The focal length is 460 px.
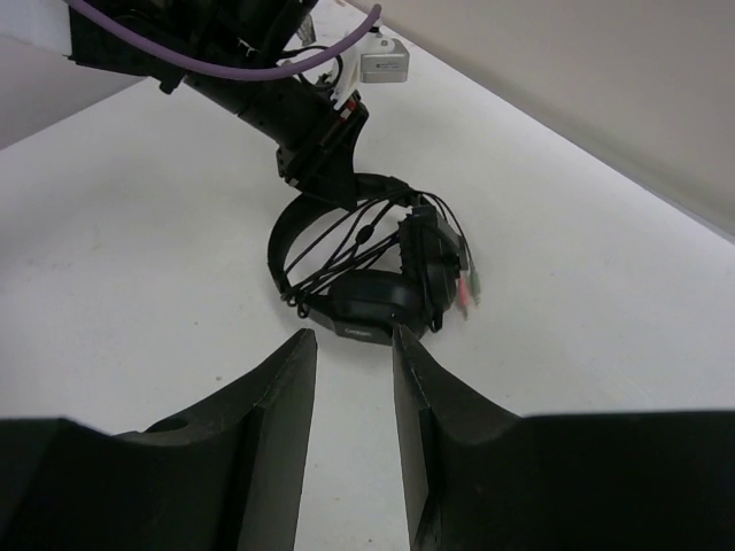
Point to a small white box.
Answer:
(385, 60)

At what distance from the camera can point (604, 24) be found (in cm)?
45.5

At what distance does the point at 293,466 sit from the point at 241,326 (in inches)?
14.85

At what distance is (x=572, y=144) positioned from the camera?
54.7cm

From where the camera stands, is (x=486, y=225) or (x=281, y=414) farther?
(x=486, y=225)

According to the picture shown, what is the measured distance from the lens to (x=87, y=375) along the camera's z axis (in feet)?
1.485

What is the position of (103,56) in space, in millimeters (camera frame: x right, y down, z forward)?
(-184, -153, 310)

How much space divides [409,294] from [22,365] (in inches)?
16.27

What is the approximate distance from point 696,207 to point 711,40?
0.570 feet

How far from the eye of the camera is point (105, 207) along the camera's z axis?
57.6cm

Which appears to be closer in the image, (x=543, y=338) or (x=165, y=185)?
(x=543, y=338)

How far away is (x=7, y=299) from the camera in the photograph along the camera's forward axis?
515 mm

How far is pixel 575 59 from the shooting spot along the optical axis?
1.649 ft

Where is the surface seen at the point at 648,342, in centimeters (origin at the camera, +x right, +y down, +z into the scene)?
(25.4, 5.8, 41.1)

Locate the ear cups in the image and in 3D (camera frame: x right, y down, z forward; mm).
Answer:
(373, 301), at (3, 18, 367)

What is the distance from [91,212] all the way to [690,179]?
2.314 feet

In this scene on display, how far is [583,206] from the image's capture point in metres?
0.498

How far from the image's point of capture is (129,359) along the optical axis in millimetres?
457

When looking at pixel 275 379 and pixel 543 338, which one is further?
pixel 543 338
